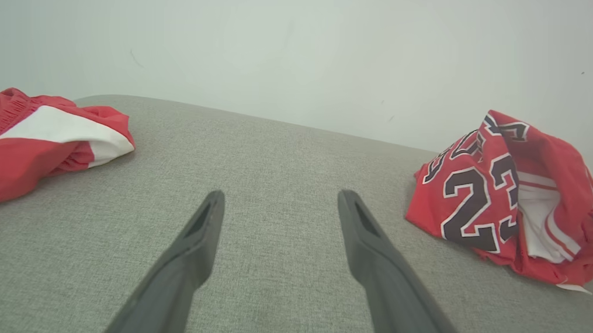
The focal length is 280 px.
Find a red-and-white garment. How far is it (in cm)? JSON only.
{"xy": [3, 143], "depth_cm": 20.8}
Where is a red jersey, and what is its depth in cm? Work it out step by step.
Pixel: (506, 193)
Edge pixels: (496, 264), (554, 136)
Apparent size = √((554 - 496)² + (264 - 136)²) = 141 px
Actual size ≈ 12.1 cm
Distance = focal length · actual size / apparent size = 280 · 12.1 / 141 = 24.0 cm
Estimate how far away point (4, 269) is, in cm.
18.1
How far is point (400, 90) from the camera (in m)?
0.608
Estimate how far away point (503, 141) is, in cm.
24.4
